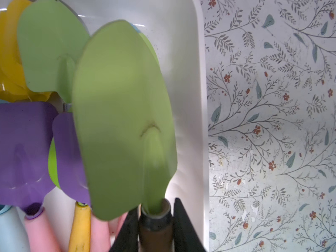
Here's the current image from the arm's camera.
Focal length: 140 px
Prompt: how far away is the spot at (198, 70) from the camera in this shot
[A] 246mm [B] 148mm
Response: B

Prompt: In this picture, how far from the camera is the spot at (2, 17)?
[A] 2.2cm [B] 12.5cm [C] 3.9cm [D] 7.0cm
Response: B

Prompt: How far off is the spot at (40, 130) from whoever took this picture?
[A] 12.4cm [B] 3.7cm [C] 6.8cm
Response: A

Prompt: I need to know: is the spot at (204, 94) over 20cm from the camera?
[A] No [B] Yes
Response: A

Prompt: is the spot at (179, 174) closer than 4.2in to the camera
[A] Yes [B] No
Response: B

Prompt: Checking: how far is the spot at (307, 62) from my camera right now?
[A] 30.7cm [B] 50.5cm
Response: A

